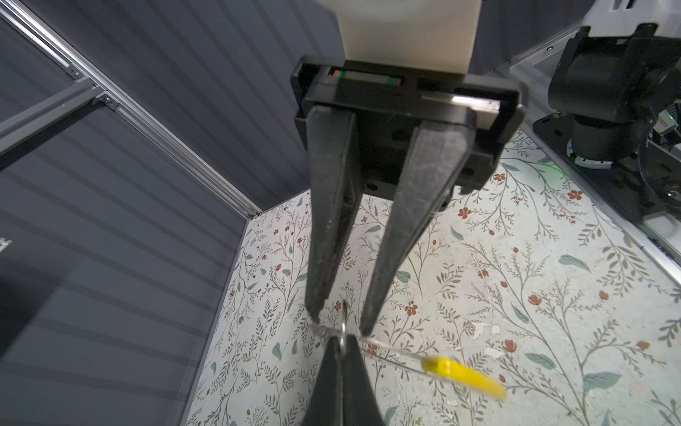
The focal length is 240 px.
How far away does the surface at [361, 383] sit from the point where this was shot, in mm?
about 69 mm
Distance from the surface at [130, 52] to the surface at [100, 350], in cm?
about 54.9 cm
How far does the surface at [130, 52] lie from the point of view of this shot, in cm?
about 50.5 cm
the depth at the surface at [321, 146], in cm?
about 10.0 cm
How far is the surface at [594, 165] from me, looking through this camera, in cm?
about 30.4 cm
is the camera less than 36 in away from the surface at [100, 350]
yep
